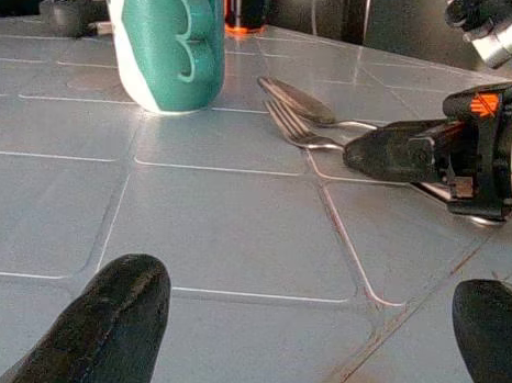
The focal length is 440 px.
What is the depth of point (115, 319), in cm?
7.1
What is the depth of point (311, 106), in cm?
32.2
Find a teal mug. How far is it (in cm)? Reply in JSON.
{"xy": [169, 37], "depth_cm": 28.4}
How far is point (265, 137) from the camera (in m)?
0.297
